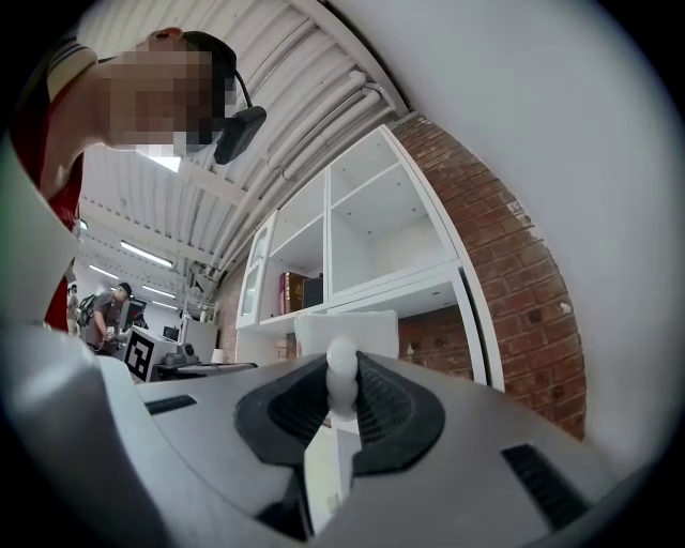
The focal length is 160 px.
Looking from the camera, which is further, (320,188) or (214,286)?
(214,286)

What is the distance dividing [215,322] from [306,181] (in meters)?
3.02

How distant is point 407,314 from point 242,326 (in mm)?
738

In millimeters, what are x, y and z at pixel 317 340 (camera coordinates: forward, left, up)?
(123, 21, -55)

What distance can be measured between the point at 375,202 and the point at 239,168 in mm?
1937

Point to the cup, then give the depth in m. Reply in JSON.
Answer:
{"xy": [347, 329], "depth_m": 0.121}

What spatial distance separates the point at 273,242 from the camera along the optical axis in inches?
31.64

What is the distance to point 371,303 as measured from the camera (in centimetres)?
30.4

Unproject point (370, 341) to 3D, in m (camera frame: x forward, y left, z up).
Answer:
(0.117, -0.021, -0.054)

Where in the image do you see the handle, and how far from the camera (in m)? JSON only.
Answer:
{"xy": [343, 376], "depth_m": 0.097}

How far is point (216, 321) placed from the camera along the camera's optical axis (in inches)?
101.80

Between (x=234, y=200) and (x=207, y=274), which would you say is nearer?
(x=234, y=200)

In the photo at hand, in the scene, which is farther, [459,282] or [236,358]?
[236,358]

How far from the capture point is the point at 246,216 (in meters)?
1.83

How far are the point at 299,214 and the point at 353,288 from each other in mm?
732

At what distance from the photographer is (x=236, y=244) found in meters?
2.07

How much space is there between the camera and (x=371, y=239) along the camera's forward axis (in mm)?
652

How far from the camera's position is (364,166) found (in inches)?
25.97

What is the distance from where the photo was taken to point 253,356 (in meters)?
0.77
